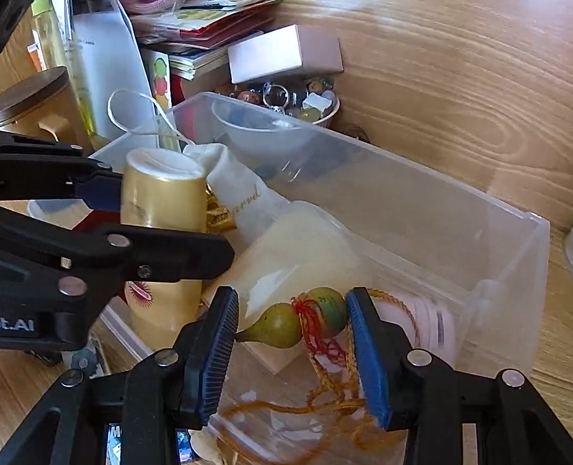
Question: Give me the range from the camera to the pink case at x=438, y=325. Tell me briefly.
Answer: Looks like 11.8 centimeters.

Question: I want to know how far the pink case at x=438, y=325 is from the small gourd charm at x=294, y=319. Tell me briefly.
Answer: I'd say 6.0 centimeters.

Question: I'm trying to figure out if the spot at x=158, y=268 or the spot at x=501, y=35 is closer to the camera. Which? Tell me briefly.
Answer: I'd say the spot at x=158, y=268.

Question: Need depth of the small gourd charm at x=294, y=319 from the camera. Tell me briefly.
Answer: The depth is 10.9 centimeters.

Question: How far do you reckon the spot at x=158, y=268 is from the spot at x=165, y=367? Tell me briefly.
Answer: About 3.5 centimeters.

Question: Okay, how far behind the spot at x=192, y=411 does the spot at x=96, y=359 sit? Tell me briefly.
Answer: I'd say 8.7 centimeters.

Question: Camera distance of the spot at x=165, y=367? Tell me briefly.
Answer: The spot at x=165, y=367 sits about 7.4 centimeters away.

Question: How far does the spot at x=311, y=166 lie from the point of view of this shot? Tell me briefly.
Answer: About 21.4 centimeters.

